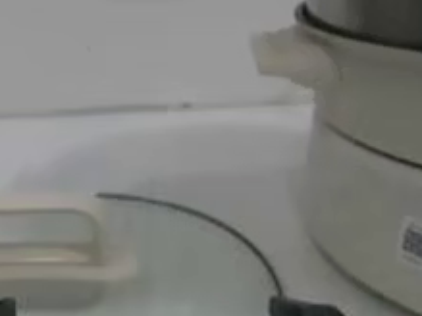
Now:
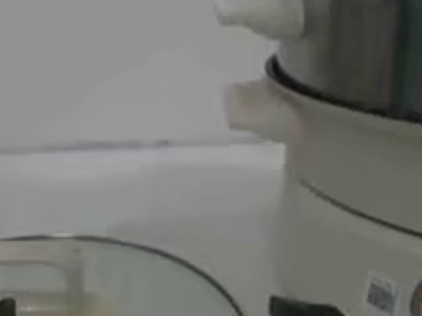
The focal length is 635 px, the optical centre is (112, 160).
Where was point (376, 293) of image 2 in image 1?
[412, 239]
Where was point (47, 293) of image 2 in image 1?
[72, 244]
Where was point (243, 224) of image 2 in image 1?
[268, 180]
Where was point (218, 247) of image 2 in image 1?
[243, 203]
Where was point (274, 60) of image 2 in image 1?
[304, 7]
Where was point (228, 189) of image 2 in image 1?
[252, 147]
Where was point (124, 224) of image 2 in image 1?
[146, 181]
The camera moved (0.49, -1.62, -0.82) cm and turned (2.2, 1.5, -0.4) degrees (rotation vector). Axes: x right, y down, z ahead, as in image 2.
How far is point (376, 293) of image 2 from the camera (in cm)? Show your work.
Match in image 1: (412, 239)
Lens distortion: small
Corrected for the turn = (412, 239) rotated by (-2.2, -1.5, 0.4) degrees = (393, 265)
Disparity in y = 265 - 293 = -28 px
Pixels from centre = 265 - 160 = 105 px
Depth = (focal length * move down - pixels from centre * move ahead) / disparity = (635 * (-1.62) - 105 * (-0.82)) / (-28) = (-1028.7 - (-86.1)) / (-28) = -942.6 / (-28) = 33.7 cm
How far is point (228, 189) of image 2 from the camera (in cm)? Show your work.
Match in image 1: (252, 147)
Lens distortion: small
Corrected for the turn = (252, 147) rotated by (-2.2, -1.5, 0.4) degrees = (235, 172)
Disparity in y = 172 - 189 = -17 px
Pixels from centre = 172 - 160 = 12 px
Depth = (focal length * move down - pixels from centre * move ahead) / disparity = (635 * (-1.62) - 12 * (-0.82)) / (-17) = (-1028.7 - (-9.84)) / (-17) = -1018.86 / (-17) = 59.9 cm
